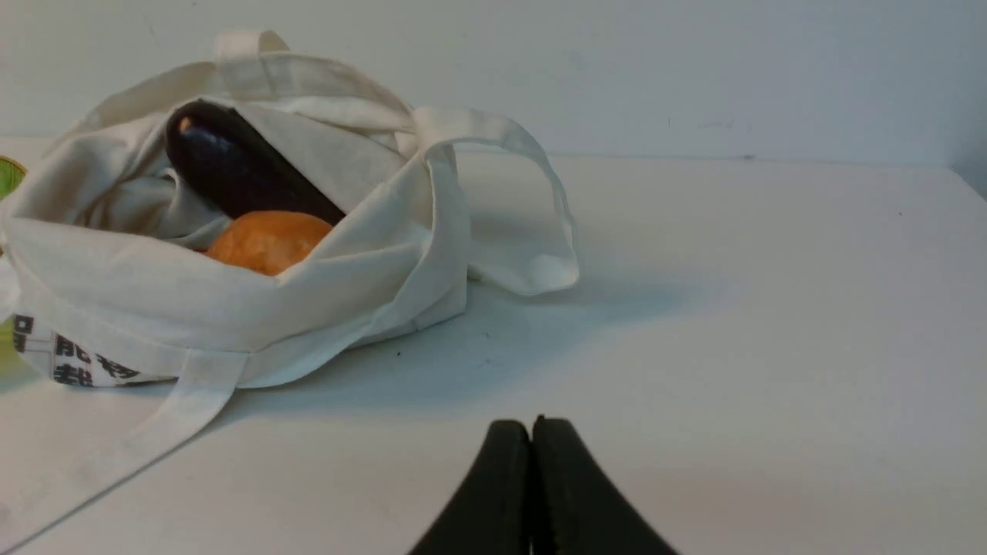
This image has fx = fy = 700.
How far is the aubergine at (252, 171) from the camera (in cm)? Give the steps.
Real size ≈ 4.2 cm
Edges: (218, 207), (274, 148)
Apparent size = √((274 - 218)² + (207 - 148)²) = 81 px
Distance = focal length · real size / apparent size = 700 · 4.2 / 81 = 36.3 cm
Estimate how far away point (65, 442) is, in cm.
30.0
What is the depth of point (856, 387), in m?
0.343
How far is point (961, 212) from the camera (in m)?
0.492
